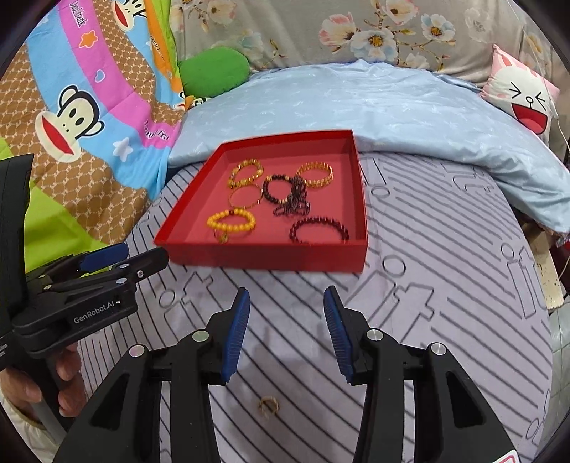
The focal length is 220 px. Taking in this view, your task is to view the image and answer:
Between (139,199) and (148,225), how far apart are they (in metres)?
0.091

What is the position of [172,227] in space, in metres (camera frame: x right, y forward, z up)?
(-0.151, 0.266, 0.017)

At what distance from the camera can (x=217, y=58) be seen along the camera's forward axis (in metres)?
0.722

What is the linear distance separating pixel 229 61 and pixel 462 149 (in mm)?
998

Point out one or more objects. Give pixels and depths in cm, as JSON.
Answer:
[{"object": "bed", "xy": [445, 285], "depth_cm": 17.9}]

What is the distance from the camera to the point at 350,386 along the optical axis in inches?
5.81

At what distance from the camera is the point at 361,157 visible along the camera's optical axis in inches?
13.29

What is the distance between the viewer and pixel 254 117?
0.460m

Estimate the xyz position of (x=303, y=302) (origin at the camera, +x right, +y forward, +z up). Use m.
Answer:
(0.017, 0.206, -0.060)

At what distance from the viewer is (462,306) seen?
159 millimetres

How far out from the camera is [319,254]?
19.3 cm

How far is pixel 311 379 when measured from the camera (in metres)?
0.159

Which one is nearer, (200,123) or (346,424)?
(346,424)

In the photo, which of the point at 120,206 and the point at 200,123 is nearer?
the point at 120,206

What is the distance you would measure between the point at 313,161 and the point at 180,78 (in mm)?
824

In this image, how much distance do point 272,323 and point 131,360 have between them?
0.152 meters

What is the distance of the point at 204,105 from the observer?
0.690m

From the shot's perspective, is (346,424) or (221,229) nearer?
(346,424)
